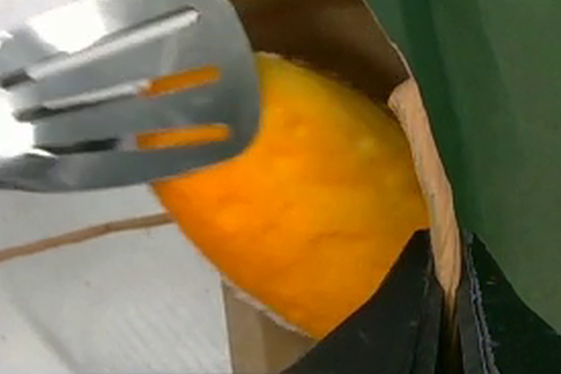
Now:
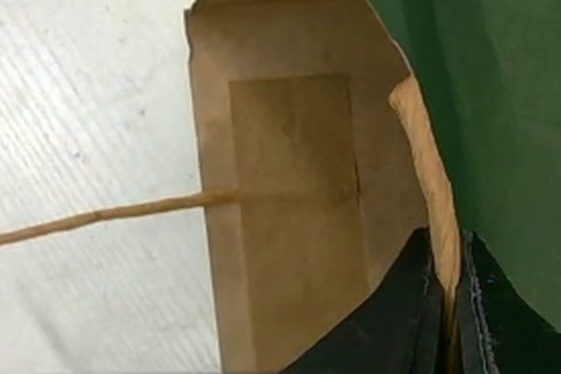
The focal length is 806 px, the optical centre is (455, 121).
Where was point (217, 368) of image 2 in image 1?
out of view
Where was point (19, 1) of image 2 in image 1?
hidden
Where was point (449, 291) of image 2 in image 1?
on the gripper
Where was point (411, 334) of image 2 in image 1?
on the gripper
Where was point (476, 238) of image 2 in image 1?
on the gripper
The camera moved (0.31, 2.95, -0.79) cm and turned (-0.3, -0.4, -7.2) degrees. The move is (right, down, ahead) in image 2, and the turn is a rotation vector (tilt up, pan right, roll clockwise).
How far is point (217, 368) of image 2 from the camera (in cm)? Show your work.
In image 1: out of view, so can't triangulate
Depth ≈ 30.7 cm
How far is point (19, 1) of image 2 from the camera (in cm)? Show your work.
In image 1: hidden, so can't triangulate
Depth ≈ 33.4 cm
